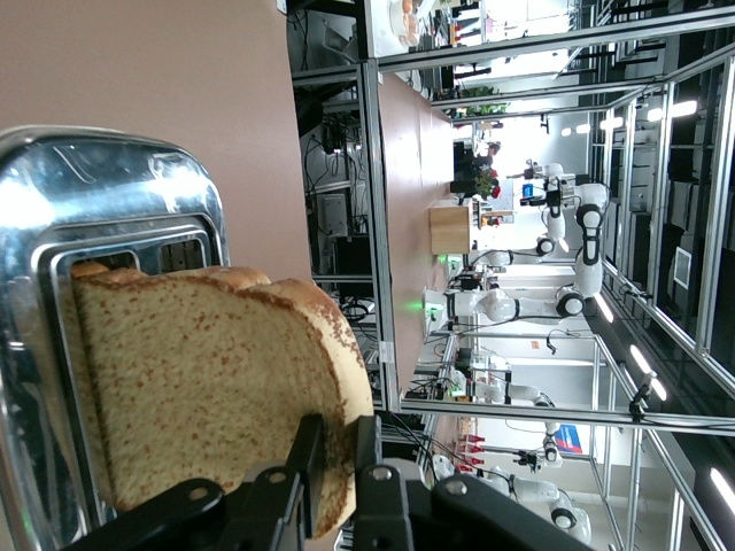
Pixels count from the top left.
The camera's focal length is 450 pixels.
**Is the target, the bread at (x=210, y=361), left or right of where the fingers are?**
Left

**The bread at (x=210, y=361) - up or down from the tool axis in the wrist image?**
Up

